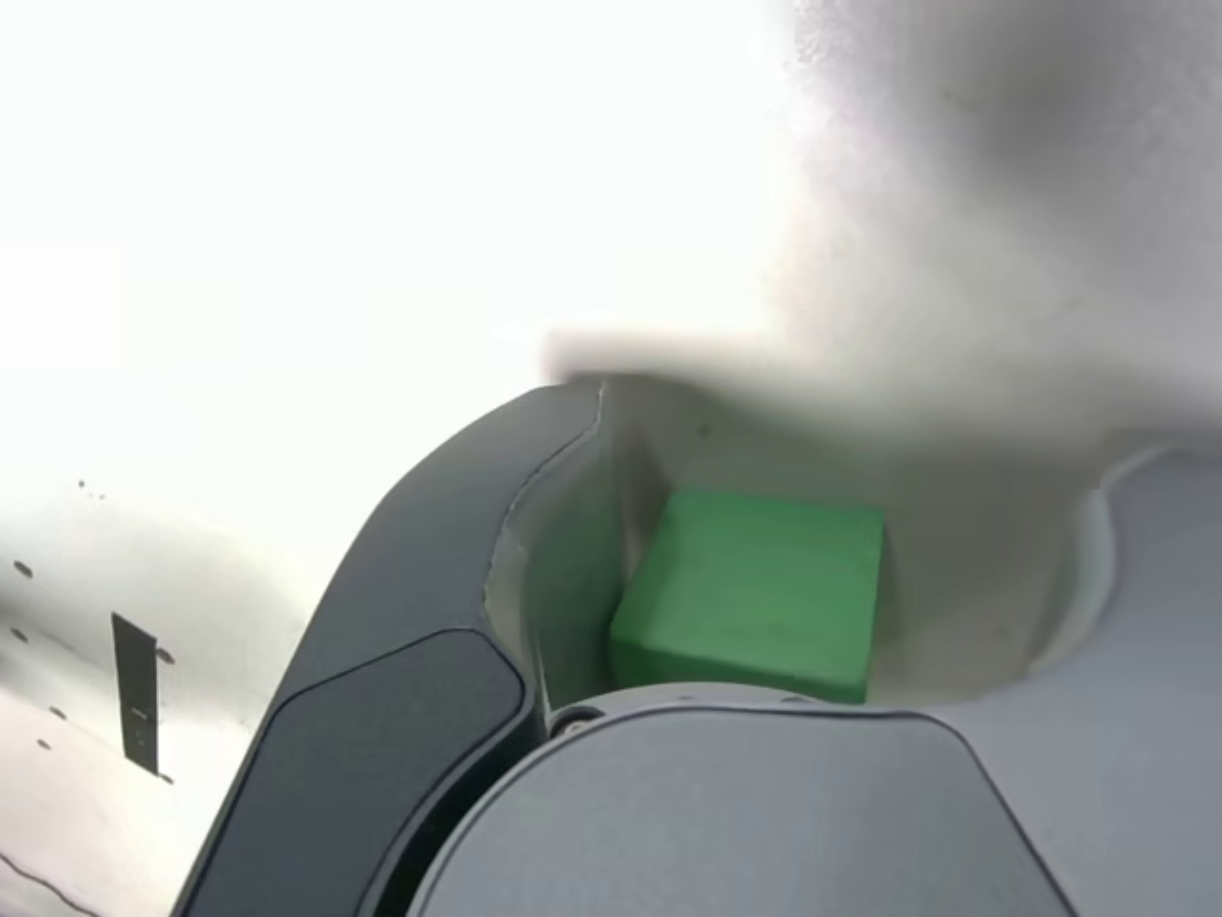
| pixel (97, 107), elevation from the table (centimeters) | 0 |
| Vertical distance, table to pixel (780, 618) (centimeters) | 3 |
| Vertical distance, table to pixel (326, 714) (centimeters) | 8 |
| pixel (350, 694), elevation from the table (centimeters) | 8 |
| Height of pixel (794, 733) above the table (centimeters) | 8 |
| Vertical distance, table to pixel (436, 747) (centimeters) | 8 |
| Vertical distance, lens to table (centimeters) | 11 |
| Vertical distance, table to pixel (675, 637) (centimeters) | 4 |
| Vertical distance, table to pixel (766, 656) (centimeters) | 4 |
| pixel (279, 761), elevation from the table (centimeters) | 9 |
